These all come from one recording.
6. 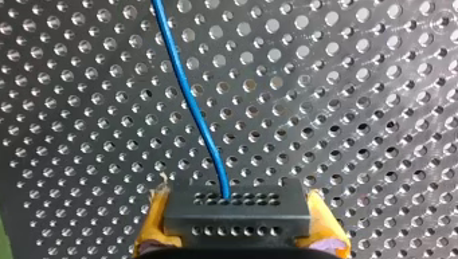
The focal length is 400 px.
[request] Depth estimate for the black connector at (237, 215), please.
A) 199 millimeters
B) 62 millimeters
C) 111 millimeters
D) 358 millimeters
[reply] C
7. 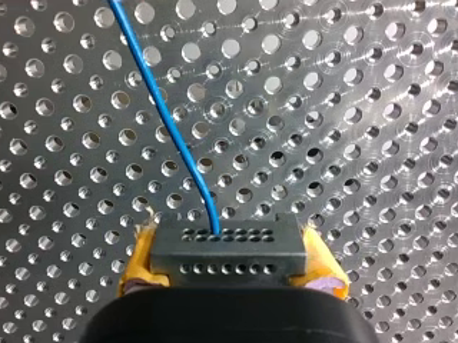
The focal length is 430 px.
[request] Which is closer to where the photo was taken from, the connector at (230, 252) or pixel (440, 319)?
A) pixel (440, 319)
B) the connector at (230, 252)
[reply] B
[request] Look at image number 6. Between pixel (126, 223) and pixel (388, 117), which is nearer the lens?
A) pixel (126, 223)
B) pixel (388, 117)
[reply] B
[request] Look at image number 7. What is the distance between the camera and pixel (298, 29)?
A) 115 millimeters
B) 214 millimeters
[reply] B
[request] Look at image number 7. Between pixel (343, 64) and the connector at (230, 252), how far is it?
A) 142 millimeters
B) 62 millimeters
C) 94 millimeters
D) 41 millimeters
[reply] A
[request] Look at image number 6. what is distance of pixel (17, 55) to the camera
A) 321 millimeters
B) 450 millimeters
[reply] A
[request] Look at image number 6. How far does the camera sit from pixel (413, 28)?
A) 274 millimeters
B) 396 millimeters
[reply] A
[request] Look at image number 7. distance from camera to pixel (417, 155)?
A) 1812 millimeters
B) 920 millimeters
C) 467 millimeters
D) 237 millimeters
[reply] D
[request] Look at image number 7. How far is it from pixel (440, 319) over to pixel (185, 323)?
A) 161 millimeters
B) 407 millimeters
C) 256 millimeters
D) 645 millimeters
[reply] C
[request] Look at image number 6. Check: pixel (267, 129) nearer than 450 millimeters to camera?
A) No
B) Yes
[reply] B
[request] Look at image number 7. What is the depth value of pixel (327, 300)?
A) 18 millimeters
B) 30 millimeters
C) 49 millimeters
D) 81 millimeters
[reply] D
